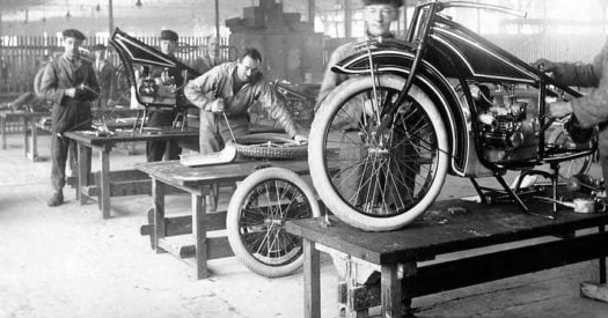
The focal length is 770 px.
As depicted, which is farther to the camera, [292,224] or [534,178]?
[534,178]

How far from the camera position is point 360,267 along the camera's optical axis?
3.01 meters

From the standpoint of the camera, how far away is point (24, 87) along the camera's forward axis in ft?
46.4

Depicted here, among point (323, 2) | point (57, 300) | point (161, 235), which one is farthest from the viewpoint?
point (323, 2)

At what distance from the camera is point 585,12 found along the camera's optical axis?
26.6 meters

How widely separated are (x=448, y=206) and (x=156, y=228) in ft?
7.72

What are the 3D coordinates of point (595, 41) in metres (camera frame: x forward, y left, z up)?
(22.66, -8.37, 3.39)

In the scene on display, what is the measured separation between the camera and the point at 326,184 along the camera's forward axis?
3103 millimetres

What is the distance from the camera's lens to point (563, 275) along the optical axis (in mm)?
4760

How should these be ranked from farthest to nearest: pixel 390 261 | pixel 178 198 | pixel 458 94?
pixel 178 198 > pixel 458 94 > pixel 390 261

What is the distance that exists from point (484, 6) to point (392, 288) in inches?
47.5

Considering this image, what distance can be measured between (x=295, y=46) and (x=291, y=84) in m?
3.20

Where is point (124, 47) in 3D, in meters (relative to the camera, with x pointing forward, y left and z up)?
(6.65, 1.56, 0.97)

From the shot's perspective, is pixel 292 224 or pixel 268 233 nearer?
pixel 292 224

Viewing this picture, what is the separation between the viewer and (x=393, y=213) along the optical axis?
10.2 feet

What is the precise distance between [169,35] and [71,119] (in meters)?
1.66

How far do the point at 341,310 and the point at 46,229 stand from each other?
3.54 m

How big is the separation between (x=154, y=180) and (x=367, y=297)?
249cm

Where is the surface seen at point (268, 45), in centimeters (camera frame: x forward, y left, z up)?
(1520, 71, 223)

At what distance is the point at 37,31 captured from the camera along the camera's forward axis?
37.7 meters

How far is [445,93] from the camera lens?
3181 millimetres

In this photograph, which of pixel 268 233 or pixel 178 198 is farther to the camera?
pixel 178 198

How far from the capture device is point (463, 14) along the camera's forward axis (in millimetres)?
26921
